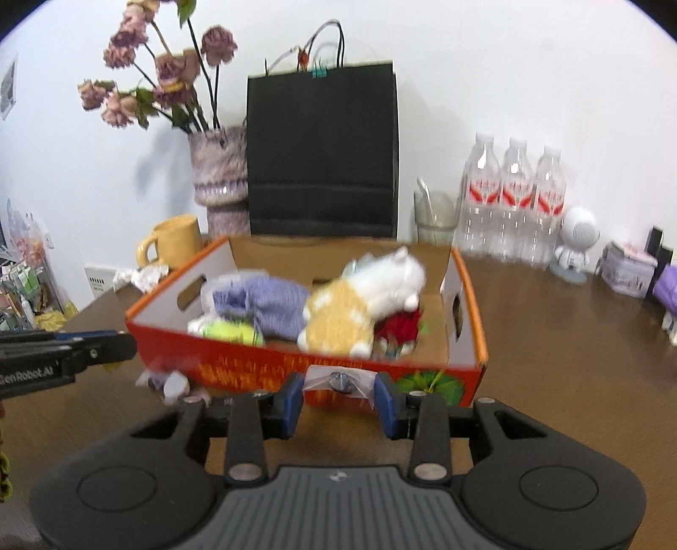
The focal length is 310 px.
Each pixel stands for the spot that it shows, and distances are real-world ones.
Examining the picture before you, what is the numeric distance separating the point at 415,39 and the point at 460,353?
52.4 centimetres

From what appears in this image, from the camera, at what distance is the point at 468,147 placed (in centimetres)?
47.8

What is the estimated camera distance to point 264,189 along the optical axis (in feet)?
1.659

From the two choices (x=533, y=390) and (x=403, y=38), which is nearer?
(x=533, y=390)

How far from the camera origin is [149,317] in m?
0.295

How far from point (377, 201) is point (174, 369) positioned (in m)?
0.365

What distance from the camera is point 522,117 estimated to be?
0.412 metres

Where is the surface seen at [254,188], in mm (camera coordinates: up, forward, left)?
(202, 507, 148)

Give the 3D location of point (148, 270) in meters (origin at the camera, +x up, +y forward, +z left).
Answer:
(0.060, 0.484, 0.341)

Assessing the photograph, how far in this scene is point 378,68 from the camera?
1.166 ft

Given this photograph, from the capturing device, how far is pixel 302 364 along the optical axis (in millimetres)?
228

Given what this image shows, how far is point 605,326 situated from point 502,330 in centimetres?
19.4

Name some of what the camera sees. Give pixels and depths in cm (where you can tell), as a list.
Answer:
- small clear plastic bag (339, 381)
- red cardboard box (461, 279): 32.1 cm
- purple cloth (271, 303): 31.9 cm

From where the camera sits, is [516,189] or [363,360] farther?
[516,189]

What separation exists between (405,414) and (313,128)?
1.530 ft

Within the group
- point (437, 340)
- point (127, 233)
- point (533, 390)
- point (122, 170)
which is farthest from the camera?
point (127, 233)

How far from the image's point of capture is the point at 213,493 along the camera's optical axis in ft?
0.153

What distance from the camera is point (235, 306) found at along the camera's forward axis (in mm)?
292
